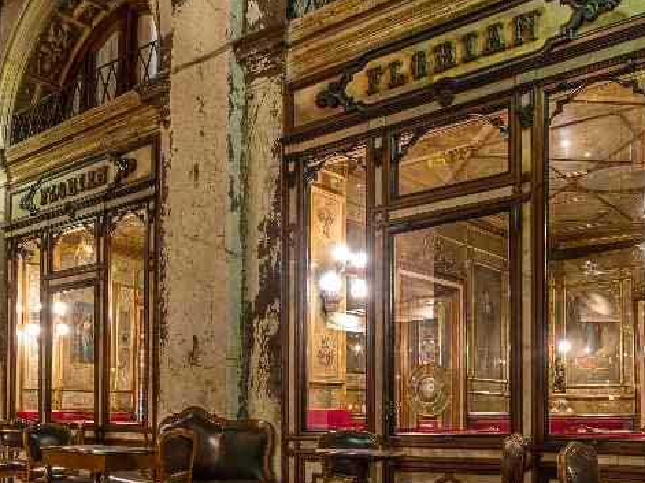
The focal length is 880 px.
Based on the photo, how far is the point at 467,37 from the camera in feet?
18.4

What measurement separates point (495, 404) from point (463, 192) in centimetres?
496

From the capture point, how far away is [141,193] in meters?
8.06

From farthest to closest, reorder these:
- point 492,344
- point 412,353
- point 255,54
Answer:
1. point 492,344
2. point 412,353
3. point 255,54

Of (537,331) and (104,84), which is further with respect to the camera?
(104,84)

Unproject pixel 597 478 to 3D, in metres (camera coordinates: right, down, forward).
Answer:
(1.20, 1.03, 3.83)

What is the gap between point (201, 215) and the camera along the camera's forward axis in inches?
274

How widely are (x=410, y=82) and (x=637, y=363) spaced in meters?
6.18

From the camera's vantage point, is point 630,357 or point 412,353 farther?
point 630,357

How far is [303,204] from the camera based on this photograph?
6.56 metres

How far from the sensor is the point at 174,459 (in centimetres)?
604

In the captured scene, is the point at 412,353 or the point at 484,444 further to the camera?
the point at 412,353

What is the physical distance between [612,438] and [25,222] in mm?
7068

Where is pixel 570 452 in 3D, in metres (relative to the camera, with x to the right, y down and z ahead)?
(1.04, 0.89, 3.70)

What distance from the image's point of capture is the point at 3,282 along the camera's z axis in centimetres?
987

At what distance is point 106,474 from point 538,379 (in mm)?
2852

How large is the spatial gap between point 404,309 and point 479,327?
2490 millimetres

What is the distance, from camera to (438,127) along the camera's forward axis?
5.80m

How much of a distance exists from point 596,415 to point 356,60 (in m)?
5.79

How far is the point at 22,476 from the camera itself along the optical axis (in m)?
7.65

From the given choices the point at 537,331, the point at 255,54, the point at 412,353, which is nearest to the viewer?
the point at 537,331

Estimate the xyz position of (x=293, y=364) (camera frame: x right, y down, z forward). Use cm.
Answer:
(-21, 90, 642)

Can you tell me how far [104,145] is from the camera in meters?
8.61
